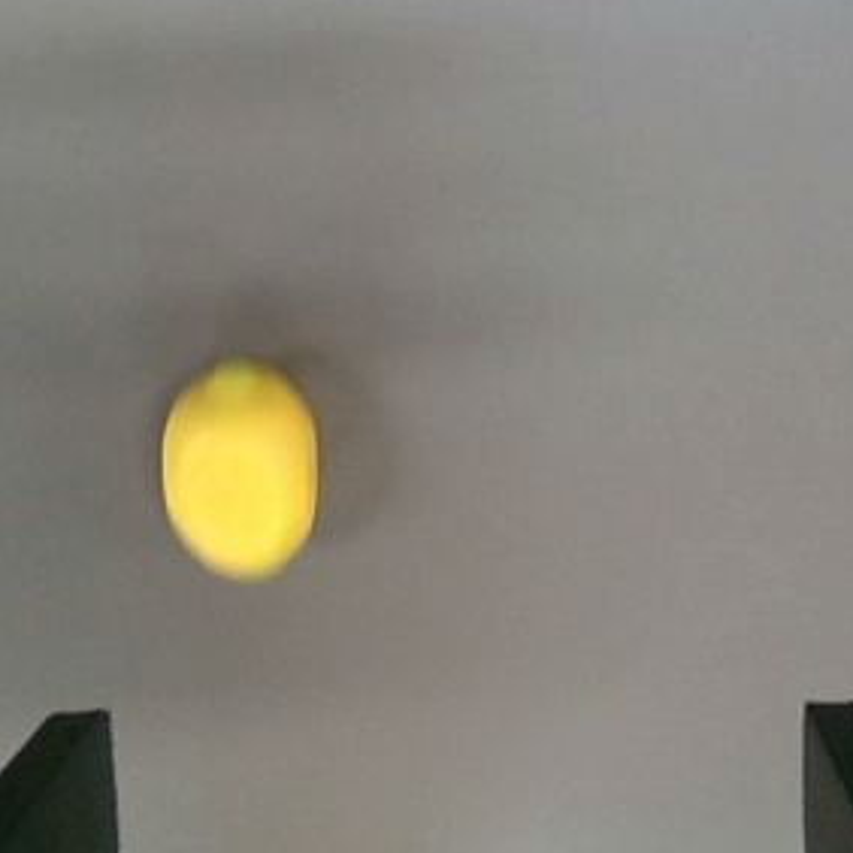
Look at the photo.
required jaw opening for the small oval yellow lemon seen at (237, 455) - 58 millimetres
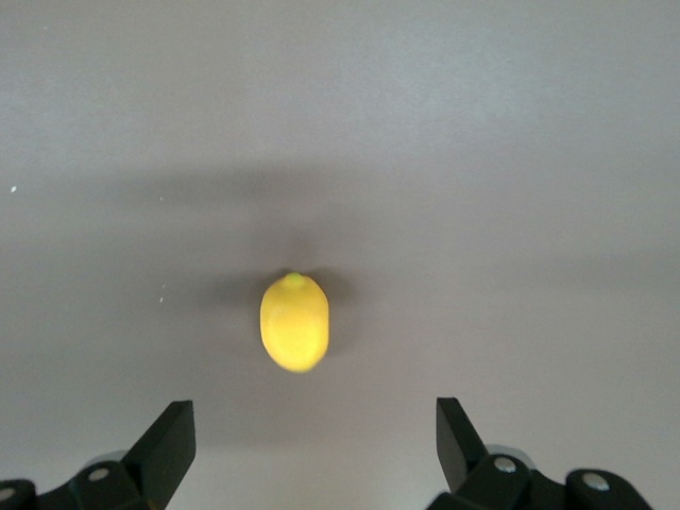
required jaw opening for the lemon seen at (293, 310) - 57 millimetres
